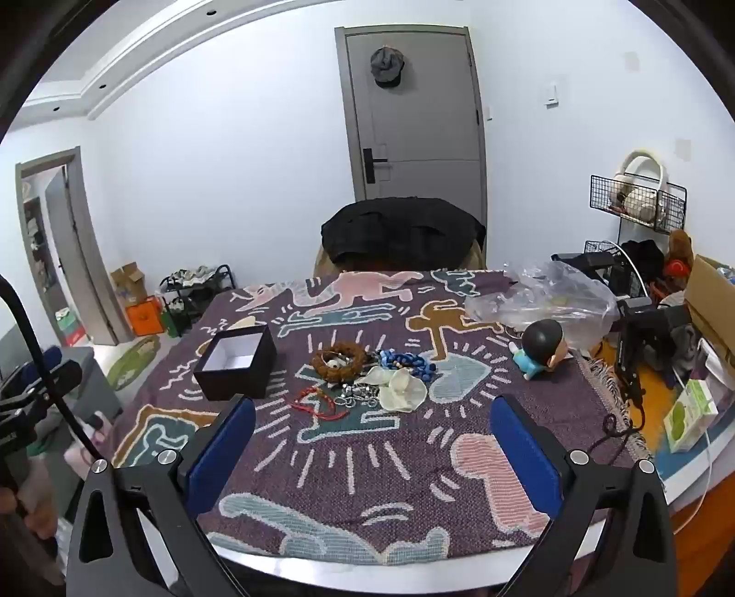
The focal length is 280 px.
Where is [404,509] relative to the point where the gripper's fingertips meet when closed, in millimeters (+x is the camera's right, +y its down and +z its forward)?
(31, 154, 102)

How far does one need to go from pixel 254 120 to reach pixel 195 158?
1.738ft

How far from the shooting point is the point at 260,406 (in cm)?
37.2

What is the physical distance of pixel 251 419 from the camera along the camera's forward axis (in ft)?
0.34

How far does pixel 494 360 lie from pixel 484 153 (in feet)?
5.67

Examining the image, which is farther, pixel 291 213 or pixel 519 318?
pixel 291 213

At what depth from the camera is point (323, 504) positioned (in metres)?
0.24

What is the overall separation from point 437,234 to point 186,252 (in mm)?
2042

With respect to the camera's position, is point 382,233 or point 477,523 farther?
point 382,233

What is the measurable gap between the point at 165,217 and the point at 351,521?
2.44 m

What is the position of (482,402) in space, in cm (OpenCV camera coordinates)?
(14.3, 11.2, 33.6)

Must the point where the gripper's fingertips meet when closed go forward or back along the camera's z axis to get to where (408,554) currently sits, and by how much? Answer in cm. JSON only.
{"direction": "forward", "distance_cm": 5.6}

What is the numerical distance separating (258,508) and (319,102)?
196.7cm

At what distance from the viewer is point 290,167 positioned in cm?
162.6

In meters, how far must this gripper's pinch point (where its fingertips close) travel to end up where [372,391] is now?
0.26

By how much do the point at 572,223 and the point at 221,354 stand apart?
3.908ft

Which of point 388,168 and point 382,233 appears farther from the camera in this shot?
point 388,168

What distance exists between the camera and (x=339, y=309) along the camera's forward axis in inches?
23.53

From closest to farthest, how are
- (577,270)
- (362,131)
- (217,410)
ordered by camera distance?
(217,410) → (577,270) → (362,131)

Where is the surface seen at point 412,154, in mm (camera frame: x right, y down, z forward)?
(260, -1034, 1589)

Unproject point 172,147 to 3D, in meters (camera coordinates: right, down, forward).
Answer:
(-1.504, -1.277, 1.451)

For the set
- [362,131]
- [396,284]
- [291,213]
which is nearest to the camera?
[396,284]

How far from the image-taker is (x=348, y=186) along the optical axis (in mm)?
1705

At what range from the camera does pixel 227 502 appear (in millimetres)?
236

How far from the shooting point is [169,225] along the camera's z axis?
1765 mm

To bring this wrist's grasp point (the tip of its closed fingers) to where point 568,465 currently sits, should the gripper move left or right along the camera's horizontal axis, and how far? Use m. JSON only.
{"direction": "right", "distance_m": 0.056}

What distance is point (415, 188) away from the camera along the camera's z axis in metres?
1.71
